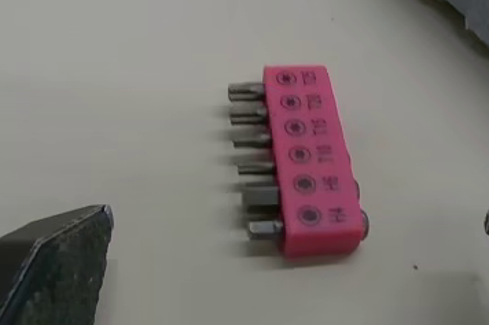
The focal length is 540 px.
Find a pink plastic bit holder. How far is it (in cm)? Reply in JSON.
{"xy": [315, 154], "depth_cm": 11.0}
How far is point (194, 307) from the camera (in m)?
0.099
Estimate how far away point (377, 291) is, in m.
0.103
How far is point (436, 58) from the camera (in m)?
0.143
